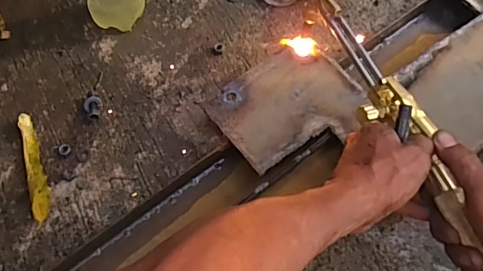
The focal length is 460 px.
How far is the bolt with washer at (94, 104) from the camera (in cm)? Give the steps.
Endpoints: (91, 92), (91, 119)
Real size ~ 4.2 cm
Size in the image = 119 - 92 = 27 px
Depth = focal length * real size / size in the image = 460 * 4.2 / 27 = 71.6 cm
